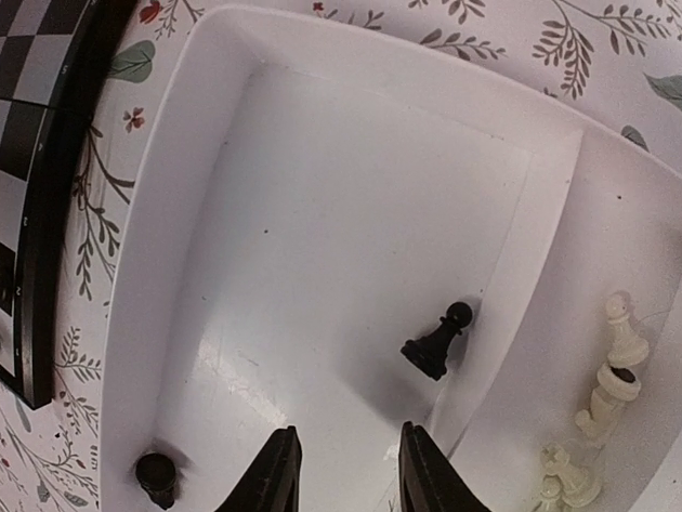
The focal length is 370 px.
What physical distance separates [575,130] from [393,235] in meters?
0.062

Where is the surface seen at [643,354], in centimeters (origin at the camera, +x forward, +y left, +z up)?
(9.9, -10.9, -3.6)

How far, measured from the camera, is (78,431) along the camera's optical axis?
14.2cm

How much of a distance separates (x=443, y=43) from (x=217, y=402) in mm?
151

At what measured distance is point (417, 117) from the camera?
0.109 m

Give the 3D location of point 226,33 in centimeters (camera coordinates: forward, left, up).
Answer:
(8.6, 3.1, 6.1)

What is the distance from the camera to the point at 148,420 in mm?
130

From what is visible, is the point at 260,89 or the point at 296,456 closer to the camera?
the point at 296,456

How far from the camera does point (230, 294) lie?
0.122 metres

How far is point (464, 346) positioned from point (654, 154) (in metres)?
0.103

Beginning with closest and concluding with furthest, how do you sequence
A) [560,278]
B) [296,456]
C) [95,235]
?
[296,456], [560,278], [95,235]

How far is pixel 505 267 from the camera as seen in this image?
0.104 m

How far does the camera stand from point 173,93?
8.3cm

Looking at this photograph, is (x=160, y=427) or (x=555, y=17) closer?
(x=555, y=17)

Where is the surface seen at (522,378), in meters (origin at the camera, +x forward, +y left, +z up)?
(0.110, -0.061, -0.042)

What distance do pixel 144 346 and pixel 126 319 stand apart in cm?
1.4

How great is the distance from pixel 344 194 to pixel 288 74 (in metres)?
0.046

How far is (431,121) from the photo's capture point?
0.355 feet

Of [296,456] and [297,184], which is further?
[297,184]

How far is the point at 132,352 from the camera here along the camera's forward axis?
10.0 centimetres

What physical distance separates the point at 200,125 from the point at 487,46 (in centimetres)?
9.6

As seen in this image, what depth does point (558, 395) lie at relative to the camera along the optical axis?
0.109 metres

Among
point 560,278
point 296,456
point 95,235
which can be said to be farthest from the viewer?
point 95,235
